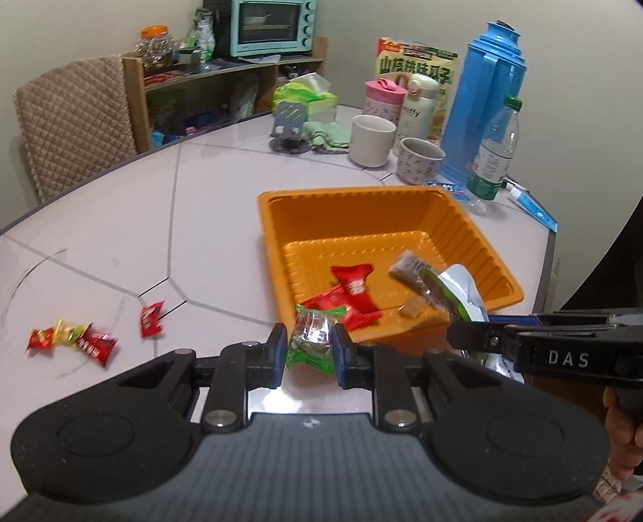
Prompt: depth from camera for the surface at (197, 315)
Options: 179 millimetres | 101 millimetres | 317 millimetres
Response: 317 millimetres

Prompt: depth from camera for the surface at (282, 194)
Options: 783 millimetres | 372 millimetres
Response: 372 millimetres

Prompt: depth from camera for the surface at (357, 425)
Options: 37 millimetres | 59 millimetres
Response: 59 millimetres

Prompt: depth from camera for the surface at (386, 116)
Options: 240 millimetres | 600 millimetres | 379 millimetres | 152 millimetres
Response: 600 millimetres

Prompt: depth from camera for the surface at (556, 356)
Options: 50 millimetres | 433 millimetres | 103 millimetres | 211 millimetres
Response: 103 millimetres

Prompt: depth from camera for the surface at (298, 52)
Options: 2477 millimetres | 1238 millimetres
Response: 1238 millimetres

